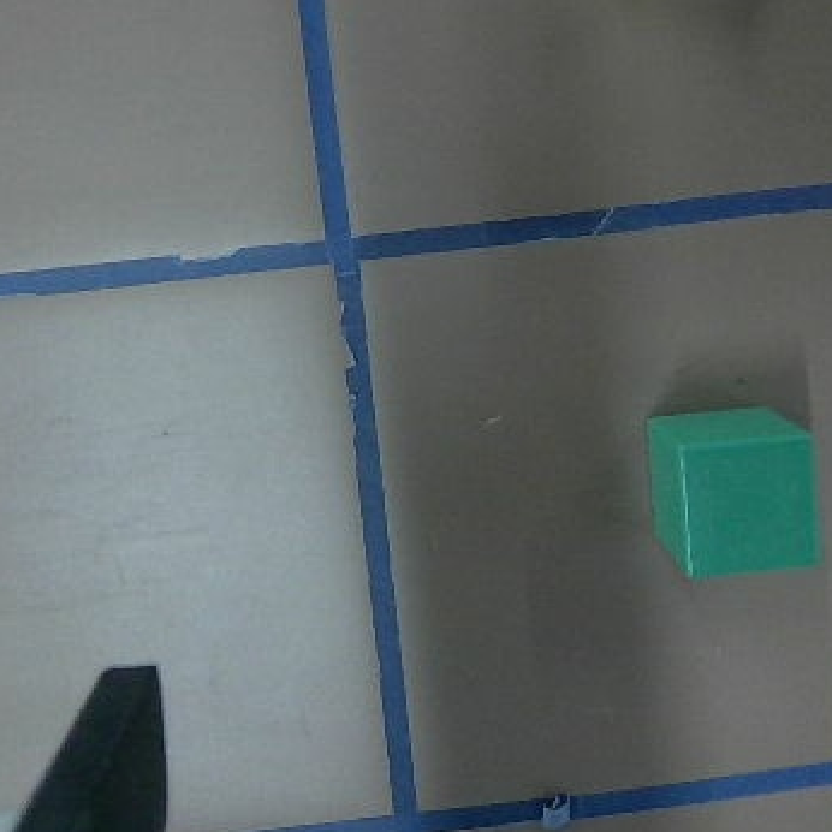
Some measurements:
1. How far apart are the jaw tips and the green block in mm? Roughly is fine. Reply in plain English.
From the end effector fingertips to the green block it is 259 millimetres.
